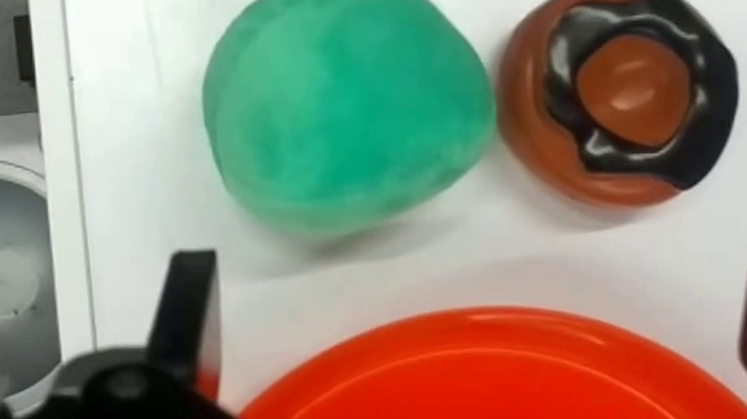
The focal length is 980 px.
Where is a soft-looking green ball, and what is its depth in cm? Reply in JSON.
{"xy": [346, 99], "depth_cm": 20.7}
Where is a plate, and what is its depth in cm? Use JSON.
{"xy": [526, 407], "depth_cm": 25.6}
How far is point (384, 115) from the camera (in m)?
0.208
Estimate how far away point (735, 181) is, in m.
0.270
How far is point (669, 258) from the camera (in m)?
0.267
